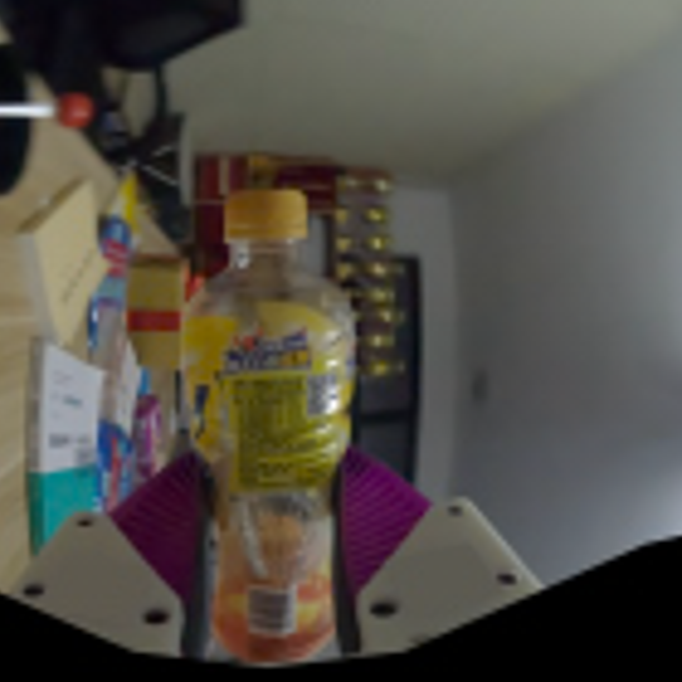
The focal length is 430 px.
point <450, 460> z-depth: 3.97 m.
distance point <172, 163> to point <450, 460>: 3.54 m.
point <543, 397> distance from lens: 2.69 m.
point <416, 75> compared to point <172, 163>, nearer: Point <416, 75>.
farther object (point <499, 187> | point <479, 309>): Point <479, 309>.
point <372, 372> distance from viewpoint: 3.38 m.
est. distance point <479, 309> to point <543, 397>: 1.02 m.
